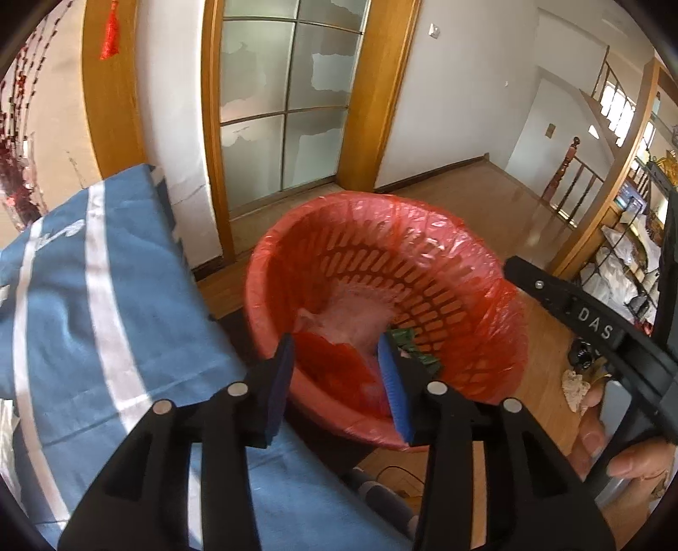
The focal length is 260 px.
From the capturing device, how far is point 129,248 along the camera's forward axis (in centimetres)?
19.2

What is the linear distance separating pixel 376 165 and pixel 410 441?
157.0 cm

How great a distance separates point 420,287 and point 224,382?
12.21 inches

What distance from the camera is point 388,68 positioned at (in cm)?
101.6

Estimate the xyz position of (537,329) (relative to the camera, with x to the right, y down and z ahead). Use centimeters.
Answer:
(123.7, 32.7, 123.6)

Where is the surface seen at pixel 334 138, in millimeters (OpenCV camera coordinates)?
(-19, -868, 1473)

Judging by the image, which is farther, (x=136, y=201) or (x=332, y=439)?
(x=332, y=439)

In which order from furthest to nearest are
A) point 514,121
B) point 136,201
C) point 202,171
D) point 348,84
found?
1. point 514,121
2. point 348,84
3. point 202,171
4. point 136,201

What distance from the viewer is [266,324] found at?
0.18 metres

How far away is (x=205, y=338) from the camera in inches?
6.12

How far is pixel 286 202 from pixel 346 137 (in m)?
0.56

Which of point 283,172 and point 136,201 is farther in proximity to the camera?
point 283,172

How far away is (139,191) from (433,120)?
1901 millimetres

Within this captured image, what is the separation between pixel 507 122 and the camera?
268.8cm

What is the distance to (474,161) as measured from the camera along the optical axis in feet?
9.32

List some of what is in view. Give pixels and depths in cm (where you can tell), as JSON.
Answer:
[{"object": "blue striped cloth", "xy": [84, 296]}, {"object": "red slatted trash basket", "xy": [445, 246], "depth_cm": 31.7}, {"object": "crumpled red bag", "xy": [334, 373]}]

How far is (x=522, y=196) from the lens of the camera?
8.508 ft

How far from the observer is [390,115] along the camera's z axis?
121.0 centimetres
